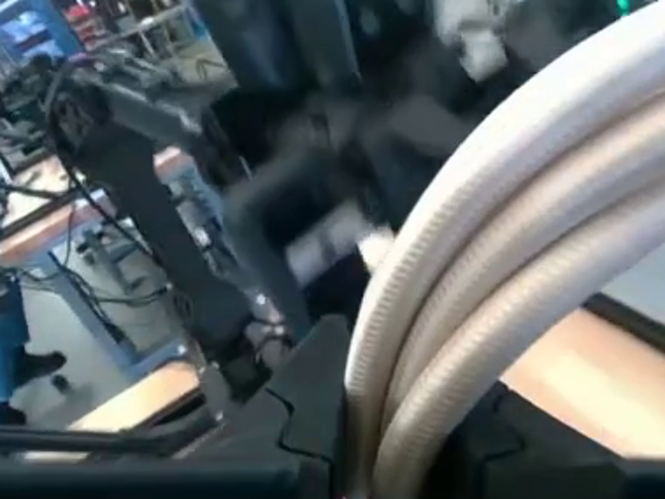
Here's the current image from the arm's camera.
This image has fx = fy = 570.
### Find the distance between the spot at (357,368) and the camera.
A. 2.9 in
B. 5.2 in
A.

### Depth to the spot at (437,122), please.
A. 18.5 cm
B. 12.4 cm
A.

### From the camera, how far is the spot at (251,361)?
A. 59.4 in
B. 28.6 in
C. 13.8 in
B.

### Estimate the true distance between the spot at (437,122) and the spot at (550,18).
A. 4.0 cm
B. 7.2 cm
B.

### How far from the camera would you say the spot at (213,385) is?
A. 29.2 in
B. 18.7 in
A.

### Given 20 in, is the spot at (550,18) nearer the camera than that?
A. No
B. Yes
B.

